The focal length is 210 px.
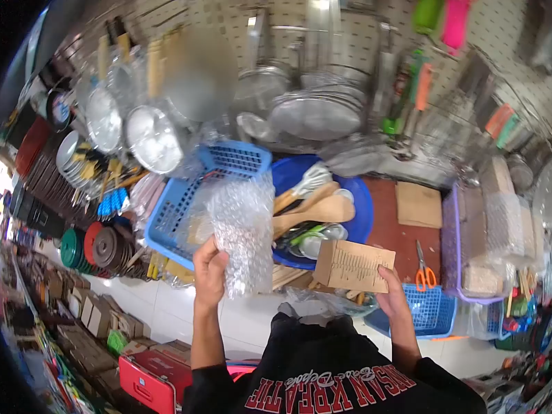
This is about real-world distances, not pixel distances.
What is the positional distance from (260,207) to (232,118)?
0.332m

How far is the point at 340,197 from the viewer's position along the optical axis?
0.624m

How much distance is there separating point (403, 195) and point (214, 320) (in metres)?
0.734

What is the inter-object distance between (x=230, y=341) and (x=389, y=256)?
1.457m

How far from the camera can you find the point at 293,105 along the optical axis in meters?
0.322

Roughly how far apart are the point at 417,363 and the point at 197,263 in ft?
1.494

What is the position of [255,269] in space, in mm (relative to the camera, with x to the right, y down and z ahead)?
(-28, 81, 268)

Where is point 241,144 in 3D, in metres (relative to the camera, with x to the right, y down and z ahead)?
(-0.118, -0.206, 0.676)

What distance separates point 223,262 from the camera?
25.6cm

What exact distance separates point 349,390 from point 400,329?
0.663 feet

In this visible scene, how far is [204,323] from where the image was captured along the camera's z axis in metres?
0.291

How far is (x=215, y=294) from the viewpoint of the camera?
0.849ft

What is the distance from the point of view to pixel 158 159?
0.491 metres

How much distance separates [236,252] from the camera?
26.1cm

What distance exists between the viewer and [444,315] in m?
0.753

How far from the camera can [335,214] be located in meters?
0.604

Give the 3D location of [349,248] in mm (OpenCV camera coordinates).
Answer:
(123, 72, 341)
